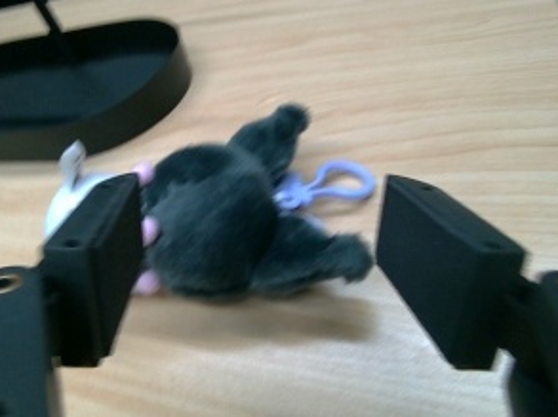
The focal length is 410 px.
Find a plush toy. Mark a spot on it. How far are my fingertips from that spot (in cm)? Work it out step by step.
Where the fingertips would meet: pixel (258, 220), depth ≈ 11.2 cm
Plush toy: pixel (237, 248), depth ≈ 14.8 cm
Forward = object depth − fingertip depth = 14.8 − 11.2 = 3.6 cm
Right of the fingertips ≈ -0.5 cm
Down from the fingertips ≈ 1.3 cm
Straight-line distance = √(forward² + right² + down²) = √(3.6² + (-0.5)² + 1.3²) = 3.9 cm
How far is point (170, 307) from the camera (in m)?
0.180
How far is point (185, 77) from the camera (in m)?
0.304
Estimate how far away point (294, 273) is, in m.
0.148
